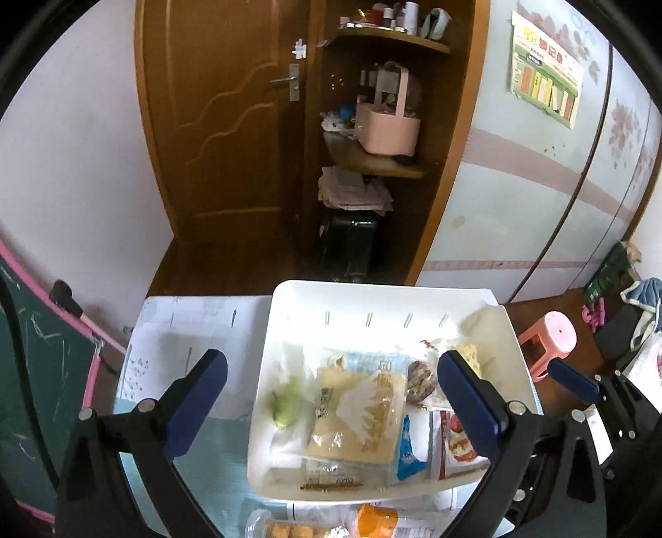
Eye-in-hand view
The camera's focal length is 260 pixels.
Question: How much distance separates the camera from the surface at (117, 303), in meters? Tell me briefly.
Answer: 0.816m from the camera.

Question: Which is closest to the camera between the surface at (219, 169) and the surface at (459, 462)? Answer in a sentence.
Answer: Pretty sure it's the surface at (459, 462).

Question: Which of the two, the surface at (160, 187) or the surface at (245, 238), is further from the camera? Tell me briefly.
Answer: Probably the surface at (245, 238).

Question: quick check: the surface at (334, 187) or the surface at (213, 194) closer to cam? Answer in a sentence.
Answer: The surface at (334, 187) sits closer.

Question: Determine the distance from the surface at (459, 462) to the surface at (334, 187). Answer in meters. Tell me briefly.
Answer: Looks like 1.014m.

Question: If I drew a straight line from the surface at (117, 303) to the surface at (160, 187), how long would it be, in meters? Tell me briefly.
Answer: About 0.684m, straight-line.

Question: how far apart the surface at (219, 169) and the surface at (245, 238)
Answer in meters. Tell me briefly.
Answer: ~0.467m

